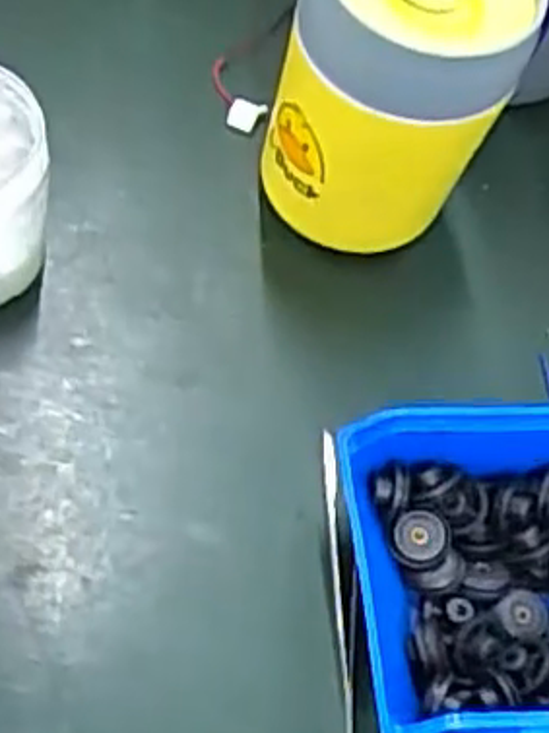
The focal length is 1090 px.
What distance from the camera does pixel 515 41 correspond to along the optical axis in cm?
42.4

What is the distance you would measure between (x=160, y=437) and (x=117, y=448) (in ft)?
0.063

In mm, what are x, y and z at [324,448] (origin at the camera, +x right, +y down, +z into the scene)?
(21, 36, 476)

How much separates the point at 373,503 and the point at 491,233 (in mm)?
187

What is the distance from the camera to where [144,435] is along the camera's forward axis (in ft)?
1.506

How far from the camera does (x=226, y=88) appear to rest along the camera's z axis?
0.564 metres

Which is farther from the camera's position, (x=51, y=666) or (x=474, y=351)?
(x=474, y=351)

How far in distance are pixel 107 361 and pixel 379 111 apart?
15.3 centimetres

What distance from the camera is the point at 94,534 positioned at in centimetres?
43.1

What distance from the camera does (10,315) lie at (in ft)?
1.554

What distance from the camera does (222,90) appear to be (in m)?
0.563

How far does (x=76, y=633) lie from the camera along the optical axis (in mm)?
412

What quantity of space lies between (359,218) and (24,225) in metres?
0.156

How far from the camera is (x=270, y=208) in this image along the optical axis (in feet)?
1.730

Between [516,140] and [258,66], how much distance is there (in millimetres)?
139

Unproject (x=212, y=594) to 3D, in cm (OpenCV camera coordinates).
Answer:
(-2.5, 9.0, 42.8)

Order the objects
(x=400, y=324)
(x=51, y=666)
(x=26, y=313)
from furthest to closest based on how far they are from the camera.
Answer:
1. (x=400, y=324)
2. (x=26, y=313)
3. (x=51, y=666)

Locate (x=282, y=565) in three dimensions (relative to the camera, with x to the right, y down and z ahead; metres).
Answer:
(0.003, 0.080, 0.440)

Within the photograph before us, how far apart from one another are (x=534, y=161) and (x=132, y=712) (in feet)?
1.142

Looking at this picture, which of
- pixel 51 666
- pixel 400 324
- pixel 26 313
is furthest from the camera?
pixel 400 324

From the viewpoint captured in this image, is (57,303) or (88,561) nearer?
(88,561)

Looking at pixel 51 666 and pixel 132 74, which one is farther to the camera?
pixel 132 74

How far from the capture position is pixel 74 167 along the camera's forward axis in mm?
522
